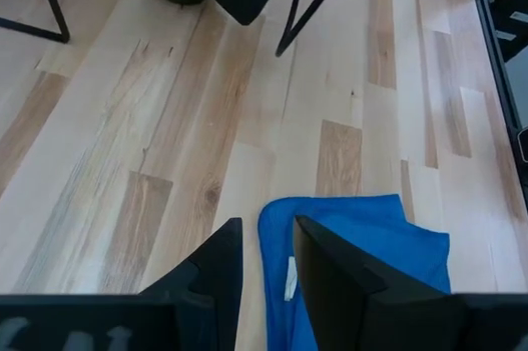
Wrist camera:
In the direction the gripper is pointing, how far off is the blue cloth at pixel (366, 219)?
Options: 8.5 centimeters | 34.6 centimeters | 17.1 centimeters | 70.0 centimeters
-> 17.1 centimeters
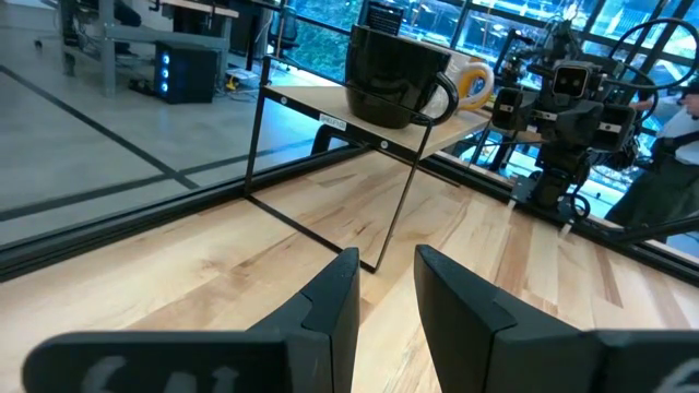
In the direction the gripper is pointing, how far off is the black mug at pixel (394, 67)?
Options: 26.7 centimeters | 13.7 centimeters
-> 26.7 centimeters
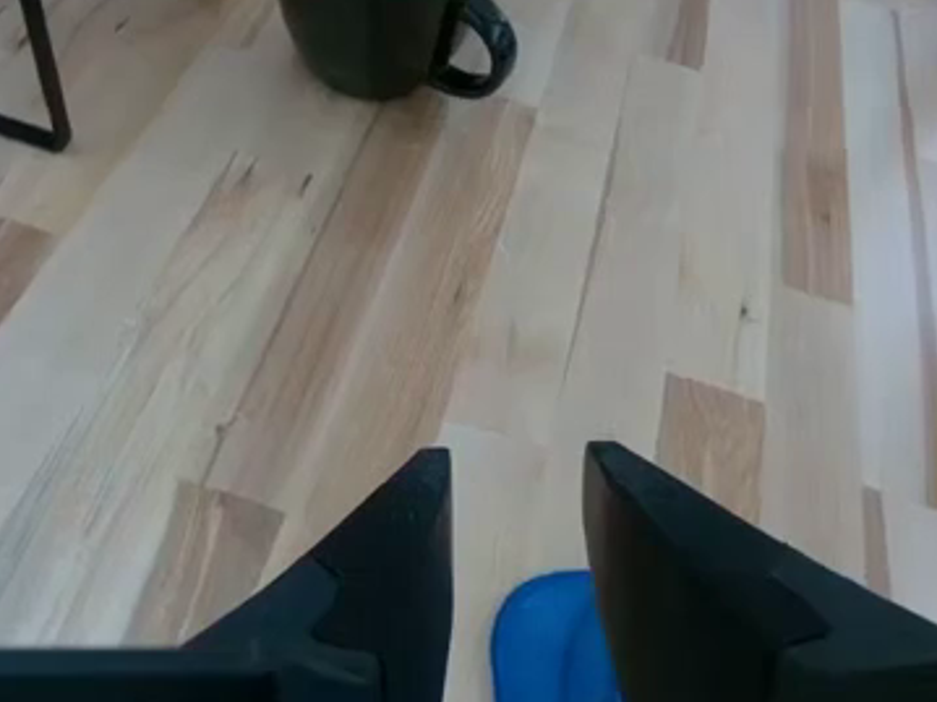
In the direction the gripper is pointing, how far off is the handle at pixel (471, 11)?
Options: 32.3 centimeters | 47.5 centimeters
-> 32.3 centimeters
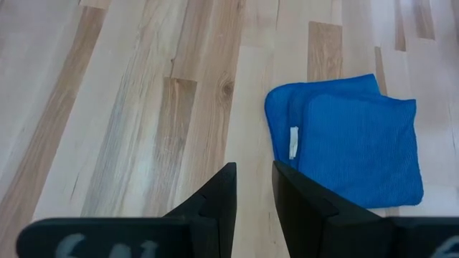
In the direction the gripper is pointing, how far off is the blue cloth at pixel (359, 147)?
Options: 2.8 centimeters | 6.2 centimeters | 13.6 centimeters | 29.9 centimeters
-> 13.6 centimeters
